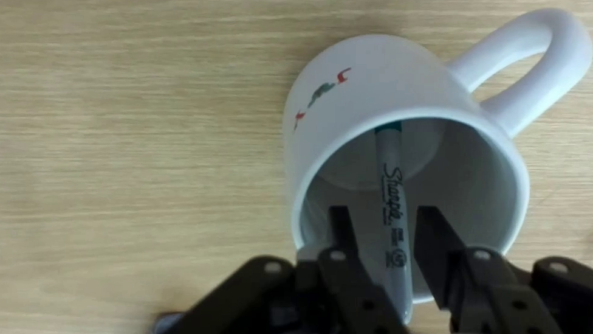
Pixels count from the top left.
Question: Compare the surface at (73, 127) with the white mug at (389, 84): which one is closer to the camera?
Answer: It's the white mug at (389, 84).

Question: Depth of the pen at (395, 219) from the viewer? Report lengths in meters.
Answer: Close to 0.197 meters.

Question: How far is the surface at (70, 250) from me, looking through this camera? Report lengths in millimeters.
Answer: About 293 millimeters from the camera.

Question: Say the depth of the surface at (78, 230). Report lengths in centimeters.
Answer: I'd say 28.7 centimeters.

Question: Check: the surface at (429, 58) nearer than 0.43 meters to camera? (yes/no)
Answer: yes

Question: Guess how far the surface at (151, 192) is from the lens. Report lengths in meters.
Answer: I'd estimate 0.275 meters.

